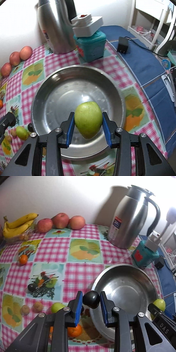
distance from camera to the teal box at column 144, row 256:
0.243 m.
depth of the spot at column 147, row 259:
0.240 m.
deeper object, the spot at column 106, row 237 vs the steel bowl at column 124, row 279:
The spot at column 106, row 237.
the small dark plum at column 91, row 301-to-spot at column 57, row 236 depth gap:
0.222 m.
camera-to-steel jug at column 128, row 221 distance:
0.235 m.
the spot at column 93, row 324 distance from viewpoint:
0.171 m.
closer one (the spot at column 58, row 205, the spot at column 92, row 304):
The spot at column 92, row 304.
